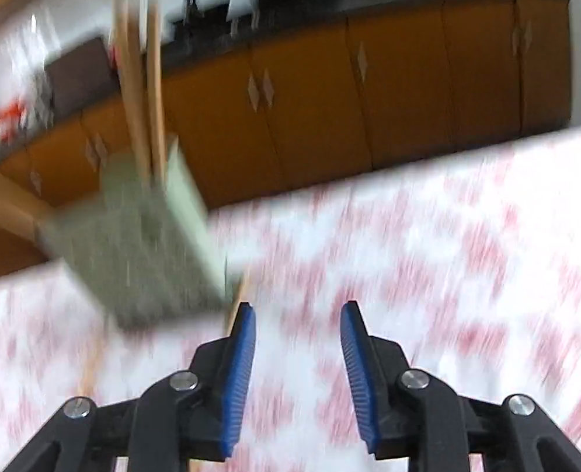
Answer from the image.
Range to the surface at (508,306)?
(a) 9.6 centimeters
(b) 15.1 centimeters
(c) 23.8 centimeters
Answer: (c)
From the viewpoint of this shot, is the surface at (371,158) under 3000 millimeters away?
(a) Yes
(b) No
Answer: (a)
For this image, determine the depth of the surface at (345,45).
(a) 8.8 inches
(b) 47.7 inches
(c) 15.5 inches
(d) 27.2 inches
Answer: (b)
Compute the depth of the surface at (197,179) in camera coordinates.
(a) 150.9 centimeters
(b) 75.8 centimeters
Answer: (a)
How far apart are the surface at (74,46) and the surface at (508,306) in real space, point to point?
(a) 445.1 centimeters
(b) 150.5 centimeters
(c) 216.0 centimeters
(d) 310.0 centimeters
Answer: (c)
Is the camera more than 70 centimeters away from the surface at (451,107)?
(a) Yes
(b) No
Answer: (a)
